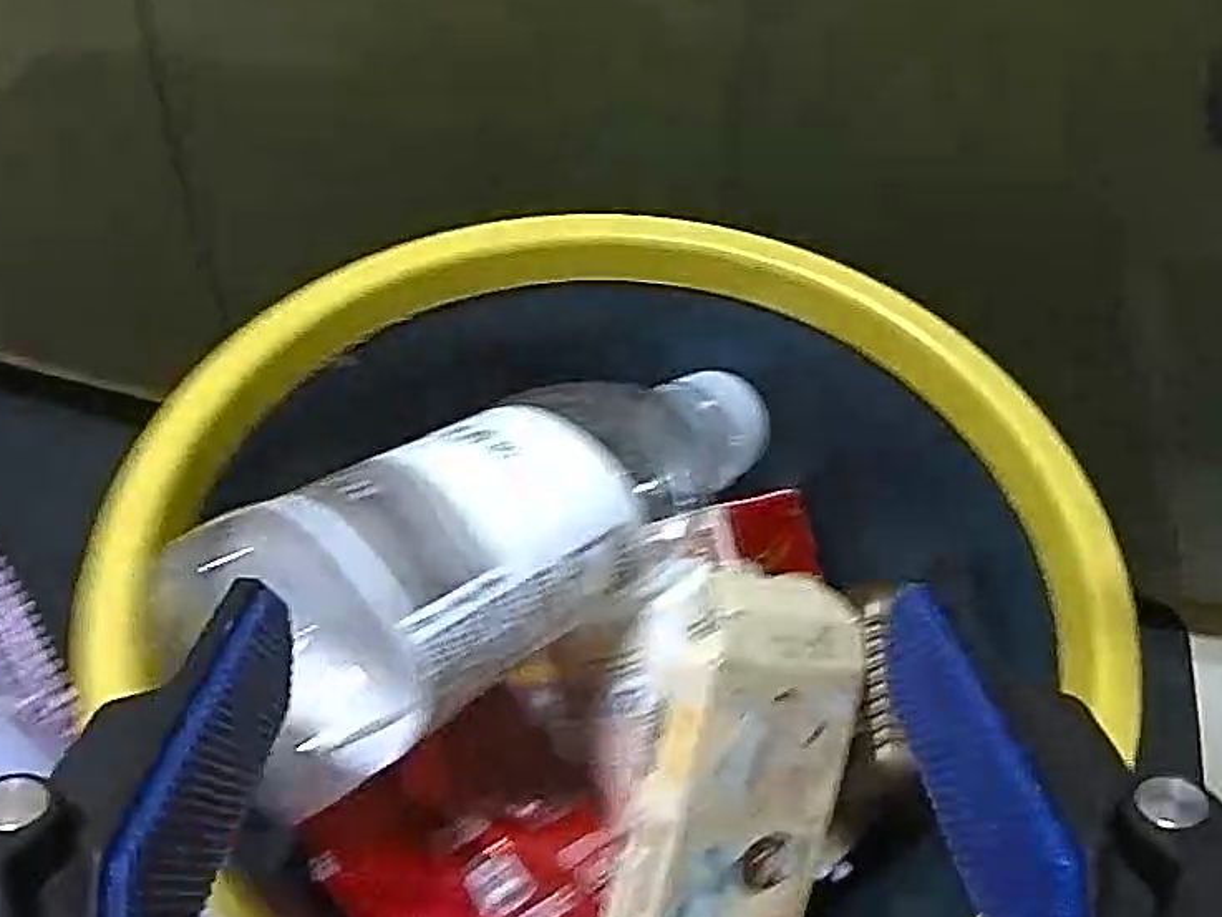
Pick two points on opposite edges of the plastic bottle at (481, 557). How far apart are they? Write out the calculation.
Physical span ≈ 5.0 cm
Edges: (403, 446), (543, 645)
Apparent span = √((543 − 403)² + (645 − 446)²) = 243 px
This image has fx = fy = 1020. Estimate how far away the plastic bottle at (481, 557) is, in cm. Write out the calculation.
Distance = focal length × physical span / apparent span = 1020 × 5.0 / 243 = 21.0 cm
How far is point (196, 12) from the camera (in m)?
0.62
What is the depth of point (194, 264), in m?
0.81
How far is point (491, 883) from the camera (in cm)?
21.0
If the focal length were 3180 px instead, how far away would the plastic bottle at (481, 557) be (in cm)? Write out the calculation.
Distance = focal length × physical span / apparent span = 3180 × 5.0 / 243 = 65.4 cm
